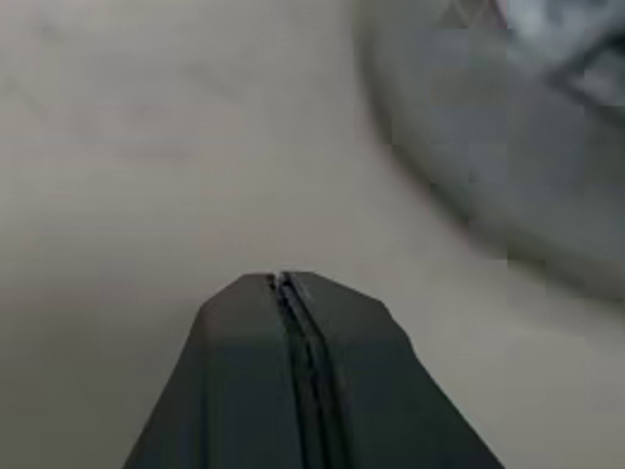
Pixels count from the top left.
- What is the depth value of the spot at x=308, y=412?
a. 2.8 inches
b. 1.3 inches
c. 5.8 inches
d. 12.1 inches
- a
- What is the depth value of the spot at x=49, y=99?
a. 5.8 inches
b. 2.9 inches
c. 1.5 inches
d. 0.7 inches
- a
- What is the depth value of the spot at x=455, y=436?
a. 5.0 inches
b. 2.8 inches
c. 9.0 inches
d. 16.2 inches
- b
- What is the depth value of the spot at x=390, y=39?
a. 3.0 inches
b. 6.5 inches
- b
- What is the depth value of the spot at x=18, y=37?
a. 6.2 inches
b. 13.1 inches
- a
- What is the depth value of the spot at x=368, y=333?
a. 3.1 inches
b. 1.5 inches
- a
